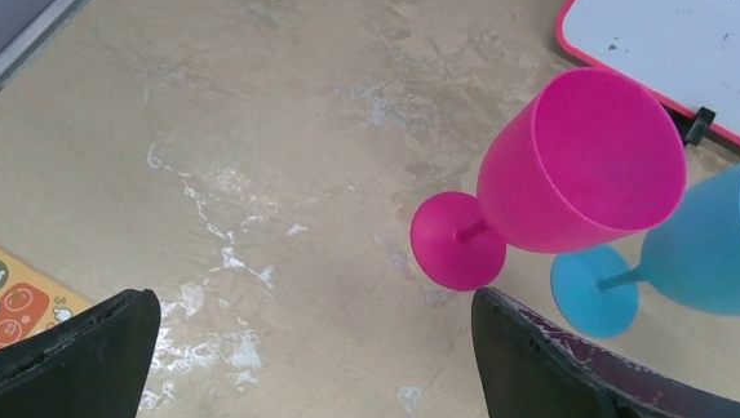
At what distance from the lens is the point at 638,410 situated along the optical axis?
2.81 inches

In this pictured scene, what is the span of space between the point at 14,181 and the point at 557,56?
436 mm

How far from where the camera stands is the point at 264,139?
39.4 cm

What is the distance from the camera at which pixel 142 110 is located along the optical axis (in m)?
0.38

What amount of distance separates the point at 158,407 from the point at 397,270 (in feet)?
0.58

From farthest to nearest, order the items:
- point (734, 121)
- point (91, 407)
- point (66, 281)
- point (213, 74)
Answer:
1. point (734, 121)
2. point (213, 74)
3. point (66, 281)
4. point (91, 407)

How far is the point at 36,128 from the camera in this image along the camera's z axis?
352 mm

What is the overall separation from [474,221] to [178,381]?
0.23 metres

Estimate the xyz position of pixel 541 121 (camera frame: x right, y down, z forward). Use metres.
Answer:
(0.092, -0.047, 0.305)

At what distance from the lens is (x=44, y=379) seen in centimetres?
8.8

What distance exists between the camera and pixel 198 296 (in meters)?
0.35

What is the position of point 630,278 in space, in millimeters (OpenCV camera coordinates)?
(178, 47, 388)

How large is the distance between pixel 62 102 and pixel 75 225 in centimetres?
8.8

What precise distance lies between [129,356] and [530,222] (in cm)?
20.0

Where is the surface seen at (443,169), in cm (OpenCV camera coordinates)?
(5.5, -3.0, 42.6)

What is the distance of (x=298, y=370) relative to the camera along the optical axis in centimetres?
34.9

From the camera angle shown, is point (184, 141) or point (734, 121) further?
point (734, 121)

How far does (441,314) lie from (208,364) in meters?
0.16

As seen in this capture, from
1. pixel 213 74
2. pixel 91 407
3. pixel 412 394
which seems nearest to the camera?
pixel 91 407

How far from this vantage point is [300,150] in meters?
0.40

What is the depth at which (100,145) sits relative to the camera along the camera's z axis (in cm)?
36.0

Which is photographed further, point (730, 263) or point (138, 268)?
point (138, 268)

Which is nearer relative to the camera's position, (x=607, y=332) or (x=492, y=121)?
(x=607, y=332)
